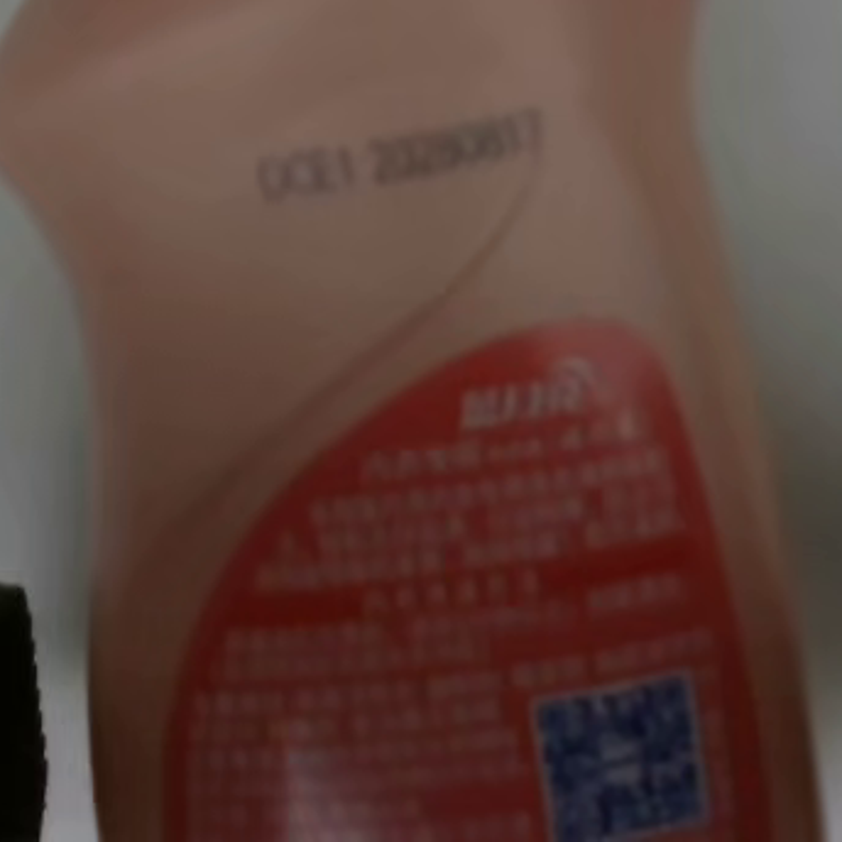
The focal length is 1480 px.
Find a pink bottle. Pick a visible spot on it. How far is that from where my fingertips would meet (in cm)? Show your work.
Where the fingertips would meet: at (498, 626), depth: about 12.4 cm
Pink bottle: at (334, 113), depth: about 9.0 cm
Forward = object depth - fingertip depth = 9.0 - 12.4 = -3.4 cm
Right of the fingertips: about -1.1 cm
Down from the fingertips: about -3.9 cm
Distance = sqrt(forward^2 + right^2 + down^2) = sqrt((-3.4)^2 + (-1.1)^2 + (-3.9)^2) = 5.3 cm
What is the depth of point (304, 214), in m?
0.09
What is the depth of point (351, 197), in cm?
9.1
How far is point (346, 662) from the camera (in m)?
0.10
